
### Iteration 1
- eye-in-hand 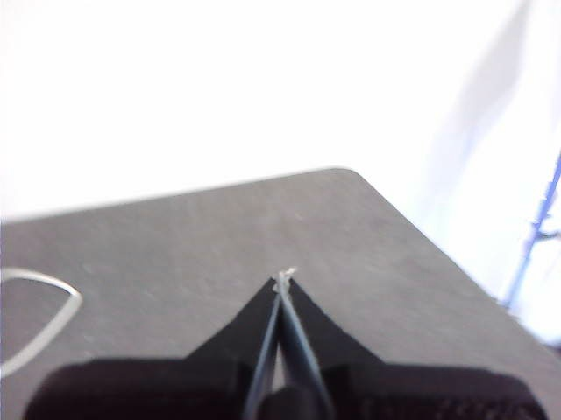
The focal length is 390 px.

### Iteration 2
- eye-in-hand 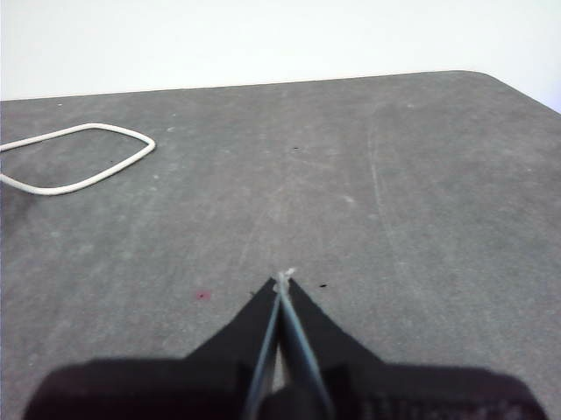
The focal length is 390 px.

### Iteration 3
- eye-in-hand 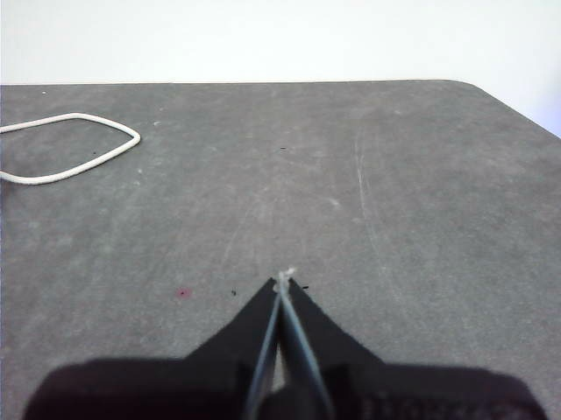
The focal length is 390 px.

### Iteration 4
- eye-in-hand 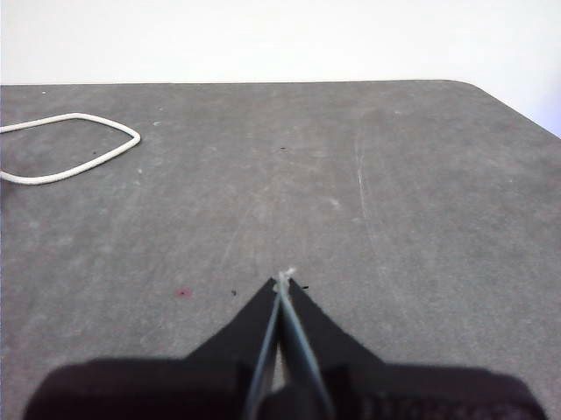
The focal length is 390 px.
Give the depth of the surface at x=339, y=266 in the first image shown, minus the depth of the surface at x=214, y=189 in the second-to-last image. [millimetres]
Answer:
205 millimetres.
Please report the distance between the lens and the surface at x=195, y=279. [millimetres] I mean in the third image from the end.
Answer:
~305 millimetres.
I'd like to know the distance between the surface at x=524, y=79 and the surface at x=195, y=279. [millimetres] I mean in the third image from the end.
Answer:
~736 millimetres.
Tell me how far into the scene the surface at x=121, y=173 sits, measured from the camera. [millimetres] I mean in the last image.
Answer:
~432 millimetres.
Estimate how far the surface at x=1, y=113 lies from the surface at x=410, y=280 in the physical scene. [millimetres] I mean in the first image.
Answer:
~692 millimetres.
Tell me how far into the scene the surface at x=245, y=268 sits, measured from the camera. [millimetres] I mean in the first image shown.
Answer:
~604 millimetres.
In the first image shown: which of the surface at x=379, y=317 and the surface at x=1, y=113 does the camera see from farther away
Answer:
The surface at x=1, y=113.
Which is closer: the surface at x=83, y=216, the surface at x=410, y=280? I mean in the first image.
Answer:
The surface at x=410, y=280.
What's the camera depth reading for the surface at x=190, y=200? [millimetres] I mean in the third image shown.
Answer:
~388 millimetres.
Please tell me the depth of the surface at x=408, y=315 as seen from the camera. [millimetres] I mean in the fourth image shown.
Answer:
~274 millimetres.
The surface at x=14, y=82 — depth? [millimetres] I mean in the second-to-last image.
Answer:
~691 millimetres.
